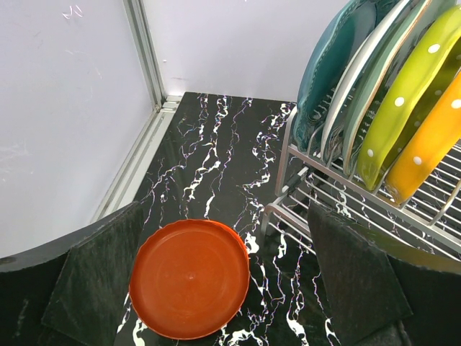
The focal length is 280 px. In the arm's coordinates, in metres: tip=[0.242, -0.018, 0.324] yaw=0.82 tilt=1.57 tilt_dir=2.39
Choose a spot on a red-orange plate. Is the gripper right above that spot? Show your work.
Red-orange plate: pixel (189, 284)
Spot straight below the gripper: (234, 335)
Gap right in the picture ≈ -0.067 m
Gap up in the picture ≈ 0.065 m
Picture right, in the arm's axes = (cos(yaw), sin(yaw)) = (cos(0.82), sin(0.82)) = (0.682, 0.731)
Picture up, in the arm's axes = (-sin(yaw), cos(yaw)) = (-0.731, 0.682)
Move = gap right × picture right + gap up × picture up = -0.067 × (0.682, 0.731) + 0.065 × (-0.731, 0.682) = (-0.093, -0.005) m
Goal = tip + move = (0.242, -0.018) + (-0.093, -0.005) = (0.149, -0.023) m
Distance to move = √((-0.093)² + (-0.005)²) = 0.093 m
Lined up (within 0.02 m)? 0.093 ≥ 0.02, so no
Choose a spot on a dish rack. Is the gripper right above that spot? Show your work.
Dish rack: pixel (425, 223)
Spot straight below the gripper: (234, 335)
Gap right in the picture ≈ 0.188 m
Gap up in the picture ≈ 0.061 m
Picture right, in the arm's axes = (cos(yaw), sin(yaw)) = (cos(0.82), sin(0.82)) = (0.682, 0.731)
Picture up, in the arm's axes = (-sin(yaw), cos(yaw)) = (-0.731, 0.682)
Move = gap right × picture right + gap up × picture up = 0.188 × (0.682, 0.731) + 0.061 × (-0.731, 0.682) = (0.084, 0.179) m
Goal = tip + move = (0.242, -0.018) + (0.084, 0.179) = (0.326, 0.161) m
Distance to move = √(0.084² + 0.179²) = 0.198 m
Lined up (within 0.02 m)? 0.198 ≥ 0.02, so no
